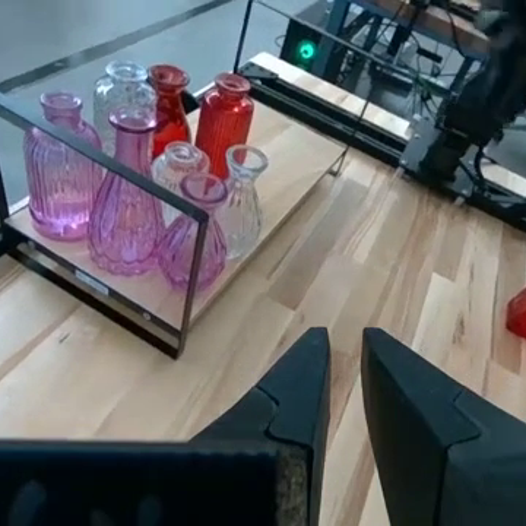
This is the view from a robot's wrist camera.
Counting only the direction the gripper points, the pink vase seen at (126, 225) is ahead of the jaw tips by 291 millimetres.
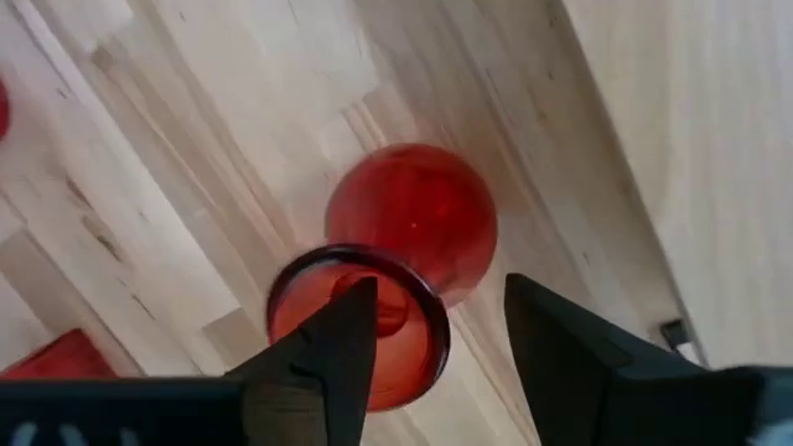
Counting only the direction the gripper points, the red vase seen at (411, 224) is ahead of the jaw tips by 26 millimetres.
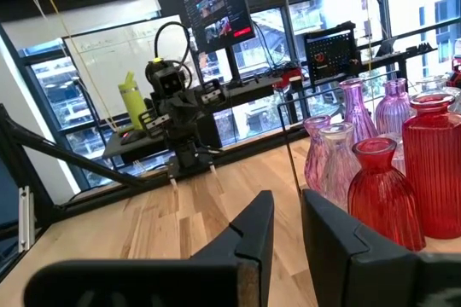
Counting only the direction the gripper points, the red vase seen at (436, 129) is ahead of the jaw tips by 132 millimetres.
